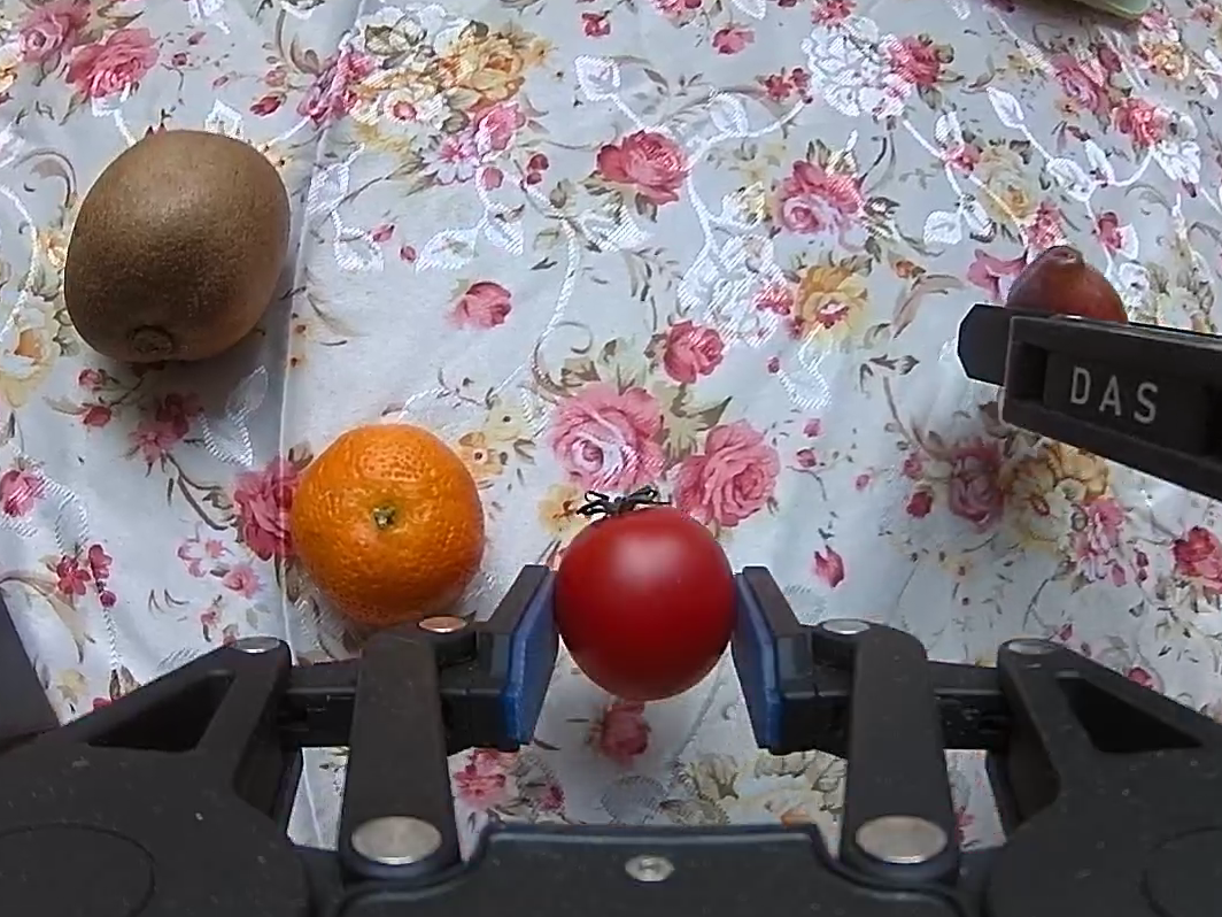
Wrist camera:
| the red tomato at [641, 584] width (real) (centimetres) | 3 |
| sensor-to-flowery cloth at [659, 179] distance (centimetres) | 23 |
| the red tomato at [641, 584] depth value (centimetres) | 14 |
